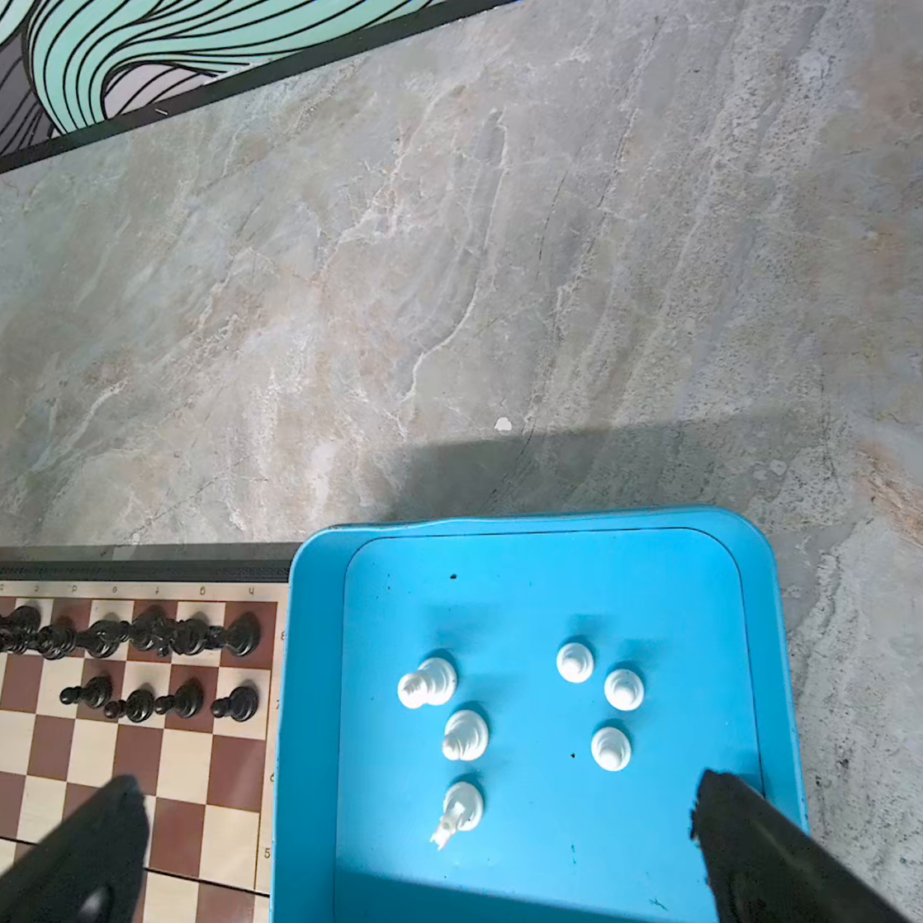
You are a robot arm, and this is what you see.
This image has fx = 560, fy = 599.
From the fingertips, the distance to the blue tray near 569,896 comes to 7.3 in.
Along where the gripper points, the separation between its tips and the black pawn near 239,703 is 5.5 in.
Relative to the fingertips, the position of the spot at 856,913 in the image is lower.
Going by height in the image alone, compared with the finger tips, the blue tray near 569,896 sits lower.
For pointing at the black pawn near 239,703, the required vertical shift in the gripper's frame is down.
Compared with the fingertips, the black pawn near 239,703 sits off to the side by 3.4 in left.
